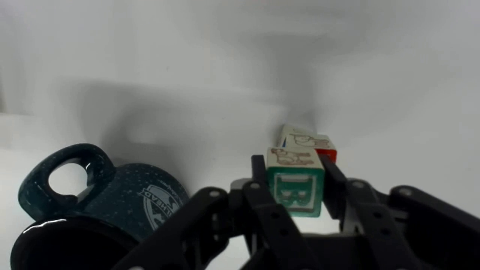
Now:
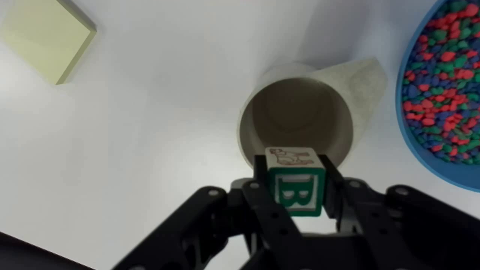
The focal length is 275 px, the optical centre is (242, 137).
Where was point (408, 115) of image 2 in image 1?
out of view
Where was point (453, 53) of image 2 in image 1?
out of view
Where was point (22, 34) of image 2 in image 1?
out of view
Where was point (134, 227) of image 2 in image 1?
out of view
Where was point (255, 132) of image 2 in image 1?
out of view
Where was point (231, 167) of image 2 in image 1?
out of view
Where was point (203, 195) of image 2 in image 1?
on the gripper
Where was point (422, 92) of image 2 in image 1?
out of view
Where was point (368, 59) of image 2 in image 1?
out of view
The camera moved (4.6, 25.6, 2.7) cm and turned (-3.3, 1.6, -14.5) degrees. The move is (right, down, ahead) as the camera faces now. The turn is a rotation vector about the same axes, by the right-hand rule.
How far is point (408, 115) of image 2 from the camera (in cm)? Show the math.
In image 1: out of view, so can't triangulate
Depth ≈ 21.1 cm
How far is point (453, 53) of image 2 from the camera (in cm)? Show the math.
In image 1: out of view, so can't triangulate
Depth ≈ 19.4 cm
